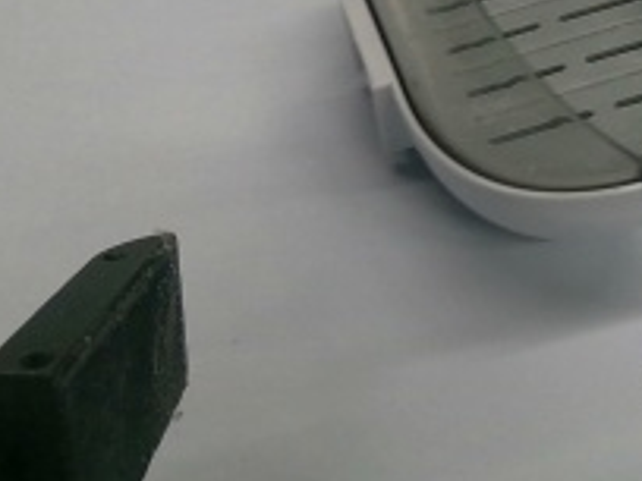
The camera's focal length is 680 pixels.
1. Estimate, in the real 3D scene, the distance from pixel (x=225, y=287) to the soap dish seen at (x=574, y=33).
Approx. 11.0cm.
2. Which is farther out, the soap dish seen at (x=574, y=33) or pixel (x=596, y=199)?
The soap dish seen at (x=574, y=33).
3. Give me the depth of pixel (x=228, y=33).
Approx. 21.6cm.
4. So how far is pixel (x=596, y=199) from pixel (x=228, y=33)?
Approx. 13.1cm.
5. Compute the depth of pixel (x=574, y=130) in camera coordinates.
Approx. 15.4cm.
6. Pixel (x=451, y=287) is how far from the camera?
Approx. 16.7cm.
